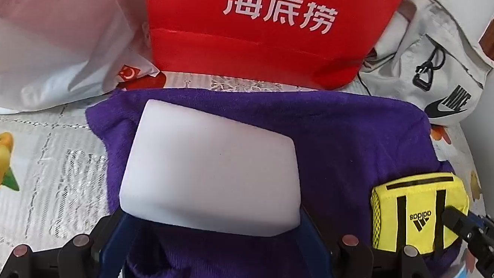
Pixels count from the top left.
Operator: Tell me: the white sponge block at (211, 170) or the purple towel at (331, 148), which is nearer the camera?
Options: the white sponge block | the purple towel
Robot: the white sponge block
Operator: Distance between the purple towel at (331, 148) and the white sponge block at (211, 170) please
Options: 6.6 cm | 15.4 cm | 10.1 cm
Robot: 15.4 cm
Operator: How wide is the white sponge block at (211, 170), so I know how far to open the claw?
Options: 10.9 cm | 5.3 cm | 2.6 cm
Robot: 5.3 cm
